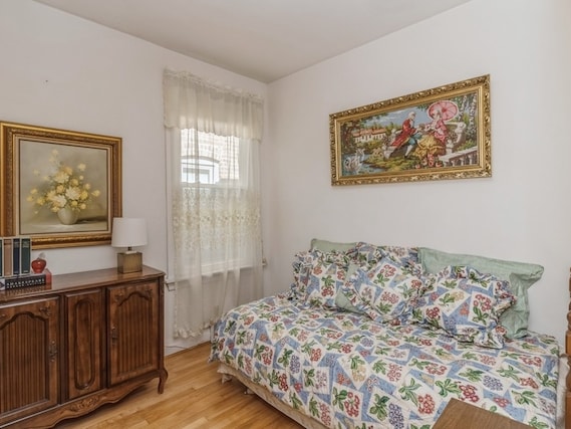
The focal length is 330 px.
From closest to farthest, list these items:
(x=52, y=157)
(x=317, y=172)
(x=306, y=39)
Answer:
(x=52, y=157), (x=306, y=39), (x=317, y=172)

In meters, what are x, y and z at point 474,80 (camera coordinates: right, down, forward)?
(1.27, -0.90, 2.22)

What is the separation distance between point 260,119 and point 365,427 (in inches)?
115

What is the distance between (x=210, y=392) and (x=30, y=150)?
2.04 m

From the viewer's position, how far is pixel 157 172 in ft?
9.30

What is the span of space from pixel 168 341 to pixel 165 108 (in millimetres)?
2025

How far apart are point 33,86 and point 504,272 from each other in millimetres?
3294

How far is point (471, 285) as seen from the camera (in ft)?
6.52

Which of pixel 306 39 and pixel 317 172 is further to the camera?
pixel 317 172

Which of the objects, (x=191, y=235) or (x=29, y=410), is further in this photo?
(x=191, y=235)

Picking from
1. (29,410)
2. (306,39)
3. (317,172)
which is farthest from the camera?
(317,172)

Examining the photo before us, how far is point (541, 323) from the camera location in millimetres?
2038

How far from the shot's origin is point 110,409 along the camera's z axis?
7.13 ft

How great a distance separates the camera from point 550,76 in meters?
1.96

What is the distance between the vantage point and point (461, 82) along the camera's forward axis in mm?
2280

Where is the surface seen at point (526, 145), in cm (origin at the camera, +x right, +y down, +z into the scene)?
(150, -43, 206)

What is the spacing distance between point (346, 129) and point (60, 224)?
235cm

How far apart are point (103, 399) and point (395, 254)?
86.7 inches

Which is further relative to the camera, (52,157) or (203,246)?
(203,246)

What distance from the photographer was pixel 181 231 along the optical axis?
292 centimetres

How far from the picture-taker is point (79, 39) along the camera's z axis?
242 cm

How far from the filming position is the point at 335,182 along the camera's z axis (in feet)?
10.0

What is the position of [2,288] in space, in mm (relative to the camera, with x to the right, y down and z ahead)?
(-1570, 412, 1862)
